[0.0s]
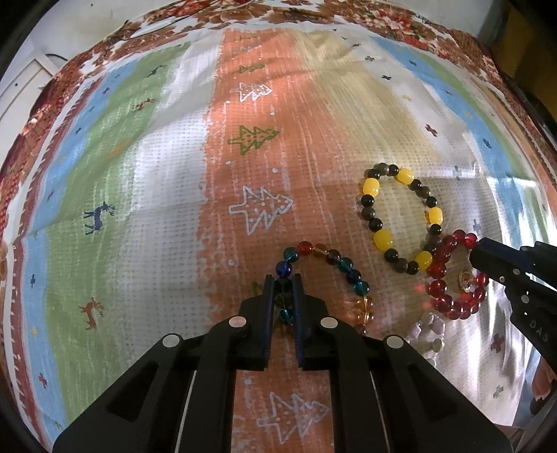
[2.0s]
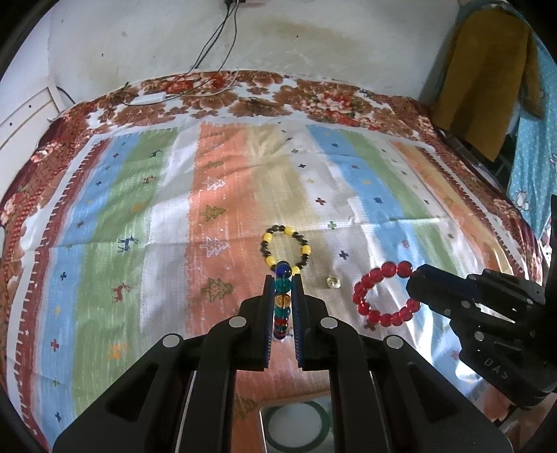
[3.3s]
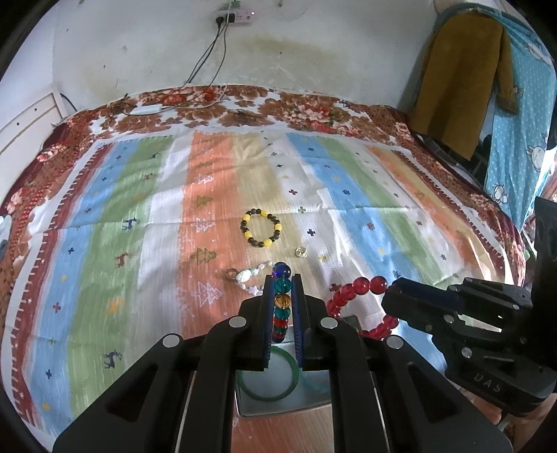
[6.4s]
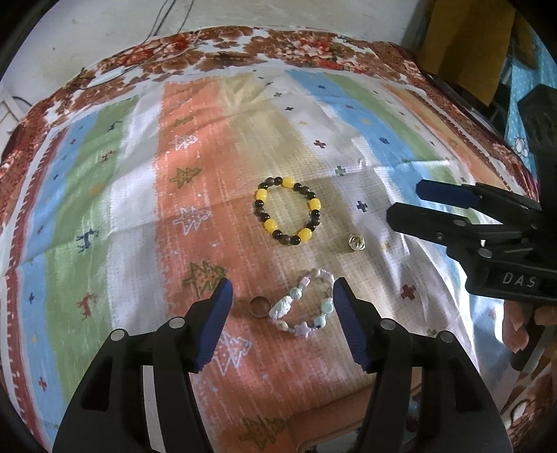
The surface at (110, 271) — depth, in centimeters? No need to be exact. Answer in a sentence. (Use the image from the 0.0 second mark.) The range from the camera to the surface at (110, 271) is 12 cm.
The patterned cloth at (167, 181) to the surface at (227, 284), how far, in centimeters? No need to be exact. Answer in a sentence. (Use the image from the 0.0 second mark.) A straight line from the patterned cloth at (167, 181) to the surface at (227, 284) would be 9 cm long.
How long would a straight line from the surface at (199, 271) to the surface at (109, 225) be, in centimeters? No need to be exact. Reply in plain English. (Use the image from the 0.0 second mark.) Straight-line distance, the surface at (199, 271) to the surface at (109, 225): 9 cm.
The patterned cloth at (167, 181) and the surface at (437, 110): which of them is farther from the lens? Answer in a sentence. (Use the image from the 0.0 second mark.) Given the patterned cloth at (167, 181) and the surface at (437, 110), the farther one from the lens is the surface at (437, 110).
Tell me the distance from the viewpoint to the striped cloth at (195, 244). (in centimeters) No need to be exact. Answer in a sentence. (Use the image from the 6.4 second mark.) Seen from the camera, the striped cloth at (195, 244) lies at a depth of 20 cm.
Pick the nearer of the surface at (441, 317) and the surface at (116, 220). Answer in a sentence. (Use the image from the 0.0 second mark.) Of the surface at (116, 220) and the surface at (441, 317), the one nearer the lens is the surface at (441, 317).
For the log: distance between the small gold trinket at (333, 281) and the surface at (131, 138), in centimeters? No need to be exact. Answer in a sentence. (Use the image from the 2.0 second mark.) The straight-line distance between the small gold trinket at (333, 281) and the surface at (131, 138) is 62 cm.
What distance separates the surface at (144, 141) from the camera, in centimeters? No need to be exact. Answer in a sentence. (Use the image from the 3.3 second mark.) The estimated depth of the surface at (144, 141) from the camera is 53 cm.
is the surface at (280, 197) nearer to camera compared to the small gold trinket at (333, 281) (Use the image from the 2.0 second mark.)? No
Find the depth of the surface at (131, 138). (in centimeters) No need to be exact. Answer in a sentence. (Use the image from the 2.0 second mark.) The surface at (131, 138) sits 45 cm from the camera.
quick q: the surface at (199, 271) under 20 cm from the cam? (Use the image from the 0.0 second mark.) Yes
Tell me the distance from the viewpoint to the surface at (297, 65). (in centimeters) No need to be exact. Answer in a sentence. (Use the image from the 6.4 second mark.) The distance between the lens and the surface at (297, 65) is 50 cm.
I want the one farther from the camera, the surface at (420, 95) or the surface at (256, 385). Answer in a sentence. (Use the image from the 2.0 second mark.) When the surface at (420, 95) and the surface at (256, 385) are compared by camera distance, the farther is the surface at (420, 95).
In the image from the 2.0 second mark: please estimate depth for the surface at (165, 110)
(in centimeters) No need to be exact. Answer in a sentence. The z-distance from the camera to the surface at (165, 110) is 57 cm.
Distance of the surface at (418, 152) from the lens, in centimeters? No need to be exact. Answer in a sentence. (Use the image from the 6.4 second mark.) The surface at (418, 152) is at a depth of 35 cm.
